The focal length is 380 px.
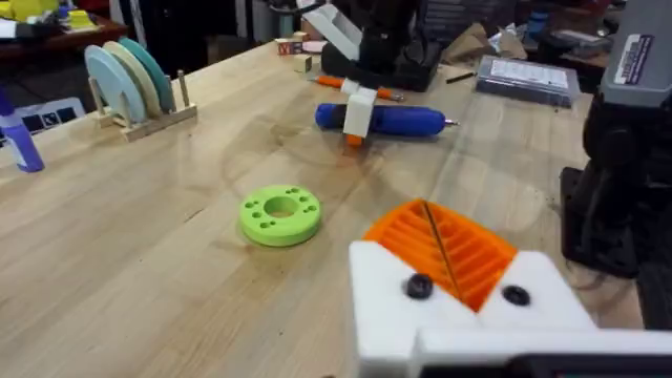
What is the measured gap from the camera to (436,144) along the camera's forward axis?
0.605 m

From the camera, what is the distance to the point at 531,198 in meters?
0.502

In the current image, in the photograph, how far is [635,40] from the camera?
0.337m

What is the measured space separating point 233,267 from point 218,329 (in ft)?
0.225

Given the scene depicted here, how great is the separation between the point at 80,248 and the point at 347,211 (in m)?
0.281

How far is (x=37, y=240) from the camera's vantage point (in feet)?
1.270

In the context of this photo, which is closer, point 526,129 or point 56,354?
point 56,354

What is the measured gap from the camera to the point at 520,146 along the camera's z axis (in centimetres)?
61.6

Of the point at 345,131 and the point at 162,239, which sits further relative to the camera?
the point at 345,131

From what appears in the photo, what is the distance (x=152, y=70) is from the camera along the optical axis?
54.7 cm

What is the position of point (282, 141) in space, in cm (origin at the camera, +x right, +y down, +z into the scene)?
(-7.6, -7.9, 58.1)

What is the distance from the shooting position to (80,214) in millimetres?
423

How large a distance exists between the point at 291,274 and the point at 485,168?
34.0 cm

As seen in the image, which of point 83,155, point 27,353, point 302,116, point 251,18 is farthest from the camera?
point 251,18

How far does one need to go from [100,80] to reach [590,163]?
65.0cm

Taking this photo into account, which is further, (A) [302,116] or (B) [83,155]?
(A) [302,116]

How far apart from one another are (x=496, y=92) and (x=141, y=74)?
25.85 inches

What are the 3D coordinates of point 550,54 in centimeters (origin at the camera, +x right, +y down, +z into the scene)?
(79.1, -50.6, 139.1)

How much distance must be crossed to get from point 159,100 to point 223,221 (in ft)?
0.840

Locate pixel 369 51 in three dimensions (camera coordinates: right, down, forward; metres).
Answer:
(0.046, -0.182, 0.494)

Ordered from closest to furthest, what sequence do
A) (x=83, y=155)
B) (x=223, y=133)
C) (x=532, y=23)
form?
1. (x=83, y=155)
2. (x=223, y=133)
3. (x=532, y=23)

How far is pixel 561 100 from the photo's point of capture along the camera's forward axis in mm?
752

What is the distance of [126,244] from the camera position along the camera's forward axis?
390 mm
